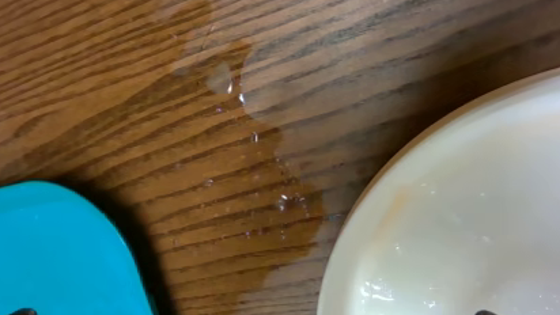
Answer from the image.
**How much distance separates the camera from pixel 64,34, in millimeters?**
The depth is 193 millimeters.

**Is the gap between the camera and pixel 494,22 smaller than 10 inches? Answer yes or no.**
Yes

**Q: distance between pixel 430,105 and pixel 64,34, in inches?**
That's roughly 6.2 inches.

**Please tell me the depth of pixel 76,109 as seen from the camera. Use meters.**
That's 0.201 meters.

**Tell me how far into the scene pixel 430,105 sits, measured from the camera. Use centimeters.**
It's roughly 15.7 centimeters from the lens.

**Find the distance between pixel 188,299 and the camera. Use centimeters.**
21.0 centimeters or so.

